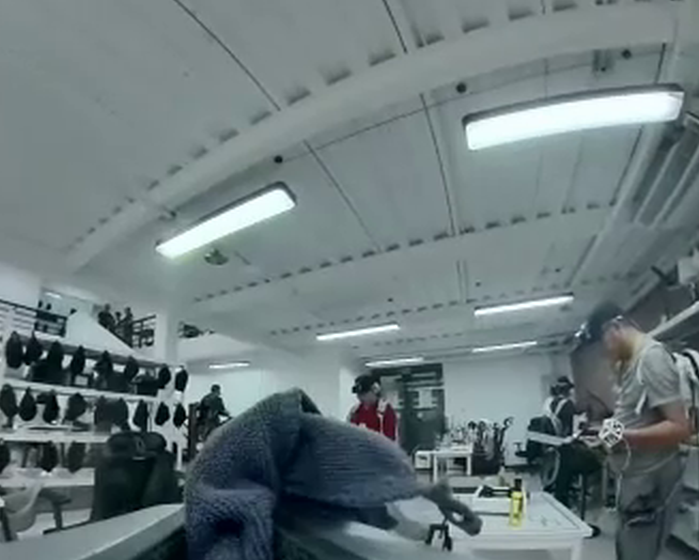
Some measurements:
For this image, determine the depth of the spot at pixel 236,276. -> around 3.72 m
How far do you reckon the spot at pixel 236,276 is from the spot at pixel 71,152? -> around 2.33 m
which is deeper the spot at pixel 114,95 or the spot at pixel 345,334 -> the spot at pixel 345,334
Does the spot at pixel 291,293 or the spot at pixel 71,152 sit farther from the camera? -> the spot at pixel 291,293
